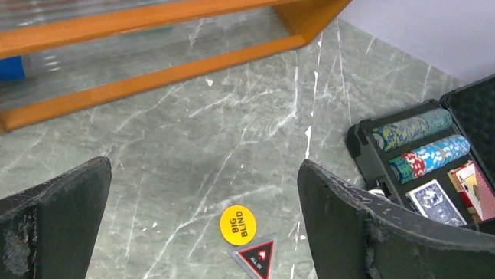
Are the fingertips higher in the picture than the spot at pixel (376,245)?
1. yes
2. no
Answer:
1
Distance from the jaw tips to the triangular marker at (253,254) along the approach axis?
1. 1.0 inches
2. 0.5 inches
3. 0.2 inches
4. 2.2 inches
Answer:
4
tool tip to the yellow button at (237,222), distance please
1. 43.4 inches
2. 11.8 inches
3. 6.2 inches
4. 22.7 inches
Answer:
2
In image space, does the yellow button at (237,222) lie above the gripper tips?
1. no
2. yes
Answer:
1
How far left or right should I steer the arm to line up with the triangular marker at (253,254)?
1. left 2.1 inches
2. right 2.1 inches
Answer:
2
